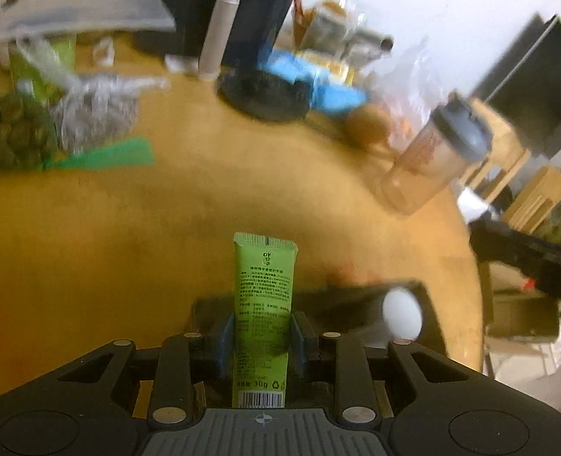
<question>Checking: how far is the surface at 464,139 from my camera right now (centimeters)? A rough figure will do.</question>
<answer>Around 20 cm.</answer>
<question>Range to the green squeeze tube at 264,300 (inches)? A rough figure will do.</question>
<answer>Roughly 5 in from the viewpoint.</answer>
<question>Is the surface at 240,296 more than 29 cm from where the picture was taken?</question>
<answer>nope</answer>
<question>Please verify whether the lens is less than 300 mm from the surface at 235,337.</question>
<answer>yep</answer>
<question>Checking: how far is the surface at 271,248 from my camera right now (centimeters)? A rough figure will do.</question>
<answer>That's 12 cm.</answer>
